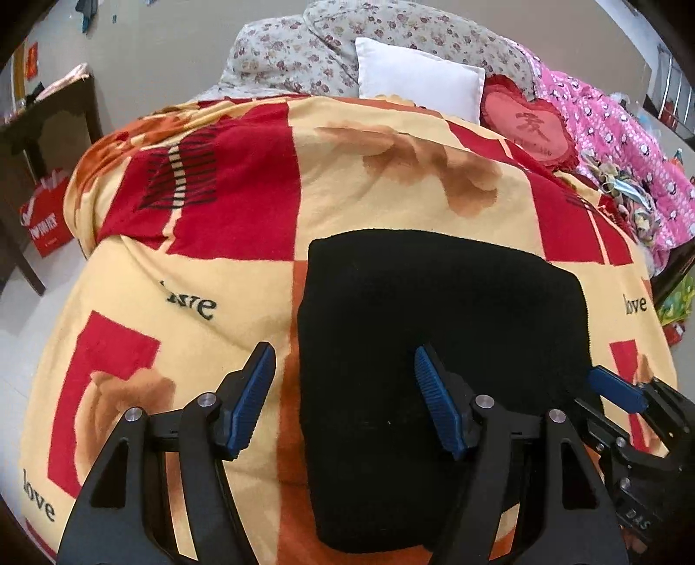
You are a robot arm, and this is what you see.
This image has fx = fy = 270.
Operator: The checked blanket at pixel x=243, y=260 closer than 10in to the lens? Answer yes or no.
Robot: Yes.
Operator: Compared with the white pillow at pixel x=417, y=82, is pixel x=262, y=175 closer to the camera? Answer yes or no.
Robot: Yes.
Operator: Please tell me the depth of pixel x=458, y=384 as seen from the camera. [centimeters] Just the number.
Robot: 8.3
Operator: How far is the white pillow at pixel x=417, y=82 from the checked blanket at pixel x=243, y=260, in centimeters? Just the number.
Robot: 68.4
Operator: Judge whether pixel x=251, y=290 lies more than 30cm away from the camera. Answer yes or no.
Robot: No.
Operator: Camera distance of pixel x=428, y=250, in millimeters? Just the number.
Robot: 141
